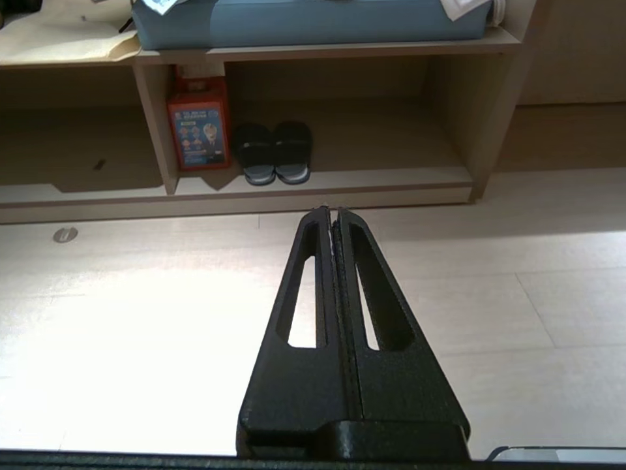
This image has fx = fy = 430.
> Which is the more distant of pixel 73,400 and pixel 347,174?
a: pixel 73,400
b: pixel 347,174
b
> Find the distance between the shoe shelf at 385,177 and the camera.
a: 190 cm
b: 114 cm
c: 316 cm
b
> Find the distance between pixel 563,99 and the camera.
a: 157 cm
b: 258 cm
a
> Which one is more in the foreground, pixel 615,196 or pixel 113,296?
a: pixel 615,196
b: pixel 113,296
b
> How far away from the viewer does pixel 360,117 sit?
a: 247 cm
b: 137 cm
b
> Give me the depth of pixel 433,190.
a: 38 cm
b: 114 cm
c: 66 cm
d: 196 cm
b
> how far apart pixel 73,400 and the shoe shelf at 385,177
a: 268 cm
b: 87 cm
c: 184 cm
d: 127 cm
b
